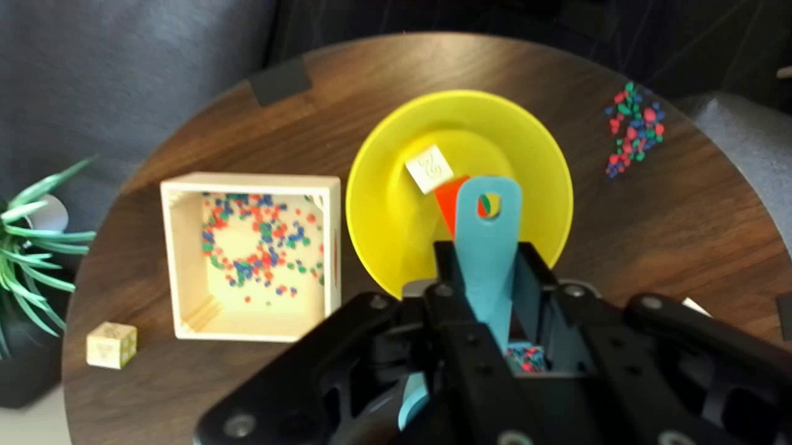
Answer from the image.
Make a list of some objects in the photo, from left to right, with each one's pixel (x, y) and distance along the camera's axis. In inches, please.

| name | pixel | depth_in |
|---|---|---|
| green potted plant | [35, 290] | 41.6 |
| wooden letter block | [111, 345] | 16.8 |
| white wooden box | [250, 257] | 16.8 |
| yellow bowl | [393, 227] | 16.3 |
| red plastic object | [445, 194] | 16.1 |

